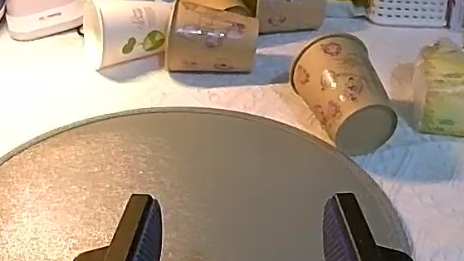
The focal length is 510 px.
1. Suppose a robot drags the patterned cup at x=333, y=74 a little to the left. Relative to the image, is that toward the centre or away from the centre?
toward the centre
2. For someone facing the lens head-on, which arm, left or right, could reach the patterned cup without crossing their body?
left
